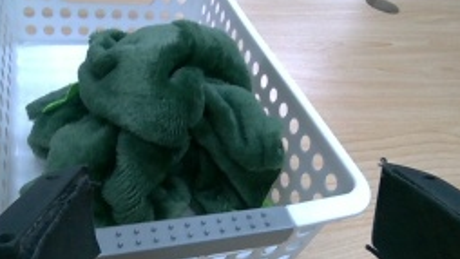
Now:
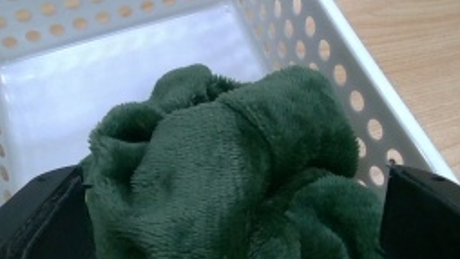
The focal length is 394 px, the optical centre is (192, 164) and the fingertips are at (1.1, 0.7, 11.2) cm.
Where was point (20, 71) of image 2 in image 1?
[32, 51]
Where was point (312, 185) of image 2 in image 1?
[219, 85]
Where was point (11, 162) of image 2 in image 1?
[14, 99]
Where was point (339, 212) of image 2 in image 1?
[232, 98]
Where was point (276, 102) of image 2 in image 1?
[204, 28]
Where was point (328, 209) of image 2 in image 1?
[226, 96]
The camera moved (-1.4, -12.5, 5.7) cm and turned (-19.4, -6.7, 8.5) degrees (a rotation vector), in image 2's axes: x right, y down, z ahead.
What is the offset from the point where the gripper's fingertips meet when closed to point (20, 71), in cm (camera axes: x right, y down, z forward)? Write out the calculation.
Match in image 1: (32, 51)
Lens distortion: small
With the camera's turn undone = (32, 51) rotated by (19.4, 6.7, -8.5) degrees = (36, -79)
Parallax in y = -79 - 71 = -150 px
Pixels from centre = -79 - 164 = -243 px
Depth = (focal length × move down - pixels from centre × move ahead) / parallax = (394 × (-12.5) - (-243) × 5.7) / (-150) = (-4925 - (-1385.1)) / (-150) = -3539.9 / (-150) = 23.6 cm
Right of the camera = (x - centre x) × depth / focal length = (20 - 192) × 23.6 / 394 = -10.3 cm
Down from the camera = (y - centre y) × depth / focal length = (71 - 164) × 23.6 / 394 = -5.6 cm
Offset = (right, down, depth) - fingertips = (-10.3, -5.6, 23.6) - (1.1, 0.7, 11.2) = (-11.4, -6.3, 12.4) cm
Would closing now pinch that exact spot? no
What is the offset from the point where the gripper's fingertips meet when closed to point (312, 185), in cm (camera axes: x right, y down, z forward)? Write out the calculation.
Match in image 1: (219, 85)
Lens distortion: small
With the camera's turn undone = (219, 85) rotated by (19.4, 6.7, -8.5) degrees = (248, -80)
Parallax in y = -80 - 185 = -265 px
Pixels from centre = -80 - 164 = -244 px
Depth = (focal length × move down - pixels from centre × move ahead) / parallax = (394 × (-12.5) - (-244) × 5.7) / (-265) = (-4925 - (-1390.8)) / (-265) = -3534.2 / (-265) = 13.3 cm
Right of the camera = (x - centre x) × depth / focal length = (312 - 192) × 13.3 / 394 = 4.1 cm
Down from the camera = (y - centre y) × depth / focal length = (185 - 164) × 13.3 / 394 = 0.7 cm
Offset = (right, down, depth) - fingertips = (4.1, 0.7, 13.3) - (1.1, 0.7, 11.2) = (3.0, 0.0, 2.1) cm
Would closing now pinch that exact spot? no
